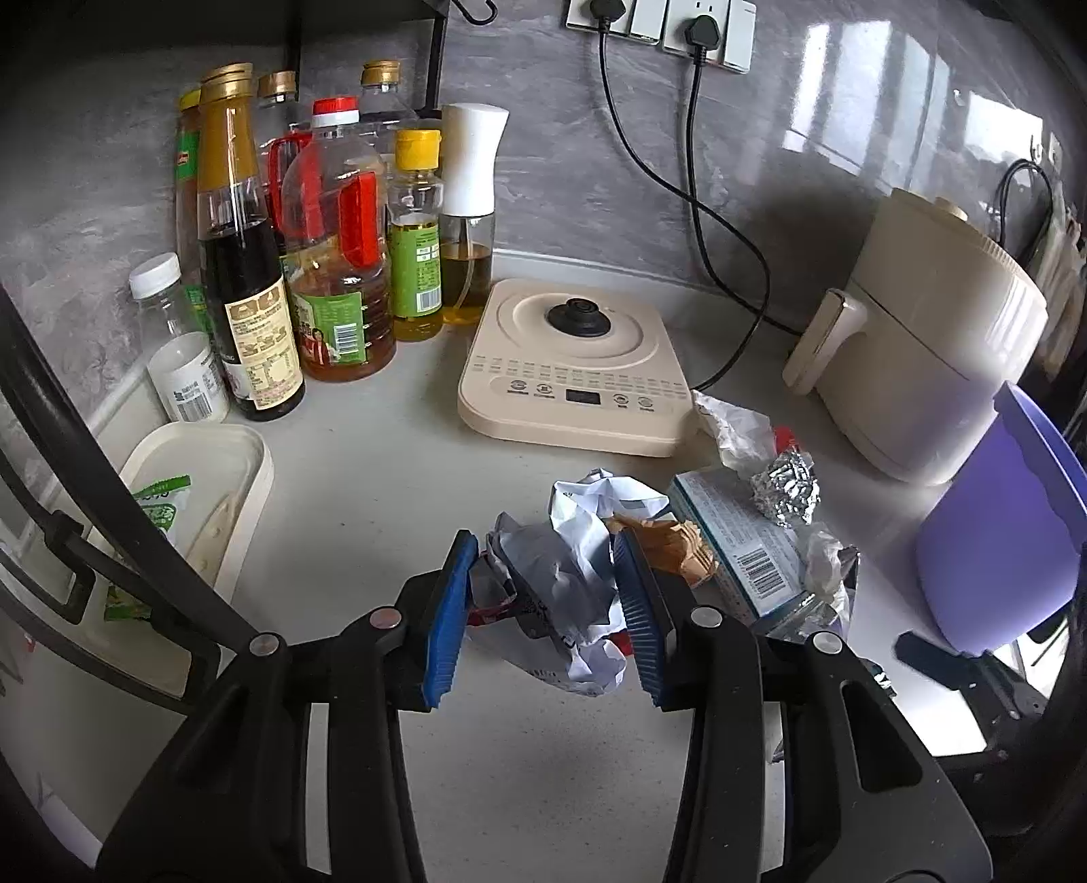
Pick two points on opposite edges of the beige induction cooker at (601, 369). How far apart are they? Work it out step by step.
Actual size ≈ 16.8 cm
Endpoints: (468, 353), (685, 380)
Size in pixels = √((685 − 468)² + (380 − 353)²) = 219 px
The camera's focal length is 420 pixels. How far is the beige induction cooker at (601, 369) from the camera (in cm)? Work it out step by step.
Depth = focal length × actual size / size in pixels = 420 × 16.8 / 219 = 32.2 cm
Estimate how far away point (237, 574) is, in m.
0.173
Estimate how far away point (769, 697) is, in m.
0.061
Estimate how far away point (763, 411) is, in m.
0.347
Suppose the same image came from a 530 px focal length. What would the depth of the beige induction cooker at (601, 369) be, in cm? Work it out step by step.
Depth = focal length × actual size / size in pixels = 530 × 16.8 / 219 = 40.7 cm
